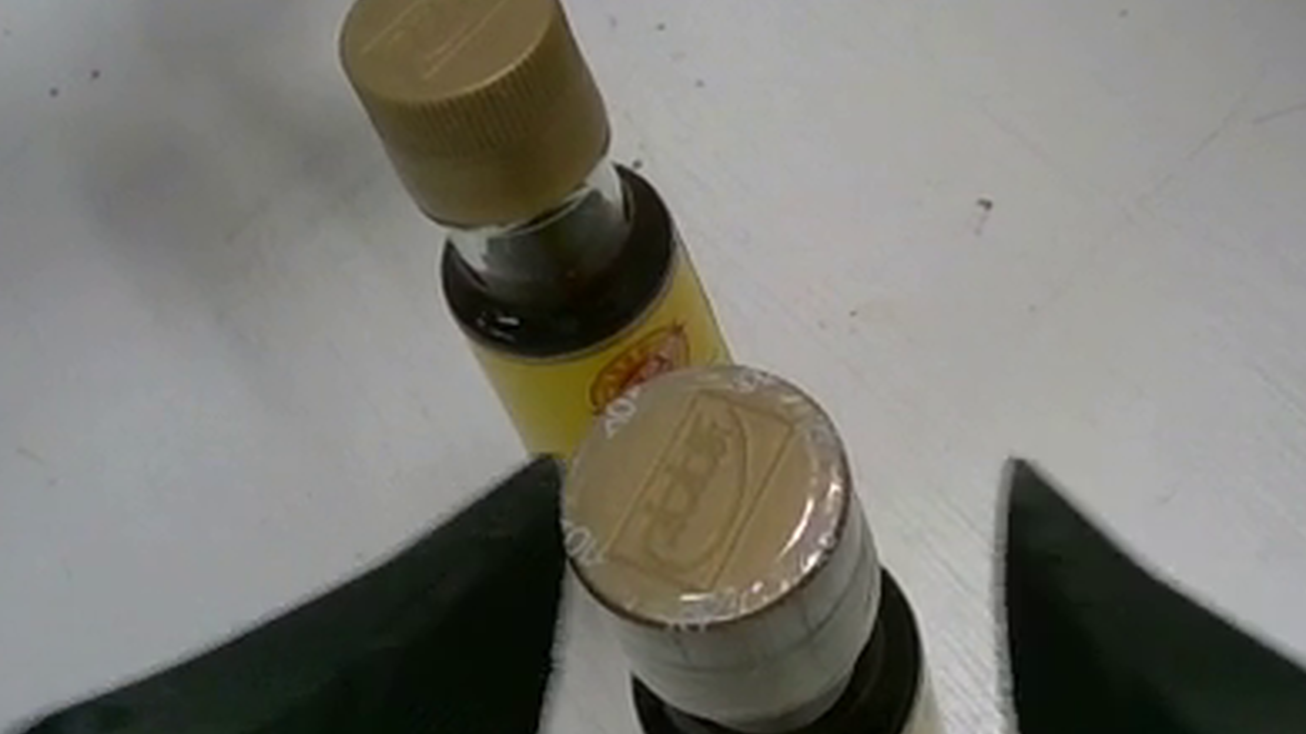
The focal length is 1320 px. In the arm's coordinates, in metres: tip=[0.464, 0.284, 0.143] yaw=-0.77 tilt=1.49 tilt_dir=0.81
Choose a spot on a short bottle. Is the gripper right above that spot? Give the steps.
Short bottle: pixel (718, 534)
Spot straight below the gripper: (779, 490)
Error right in the image ≈ -0.002 m
Error up in the image ≈ -0.016 m
Image right, in the arm's axes = (cos(yaw), sin(yaw)) = (cos(-0.77), sin(-0.77)) = (0.718, -0.696)
Image up, in the arm's axes = (-sin(yaw), cos(yaw)) = (0.696, 0.718)
Move = error right × image right + error up × image up = -0.002 × (0.718, -0.696) + (-0.016) × (0.696, 0.718) = (-0.013, -0.010) m
New position = tip + move = (0.464, 0.284) + (-0.013, -0.010) = (0.451, 0.274) m
Distance to move = √((-0.013)² + (-0.010)²) = 0.016 m
Lined up (within 0.02 m)? 0.016 < 0.02, so yes
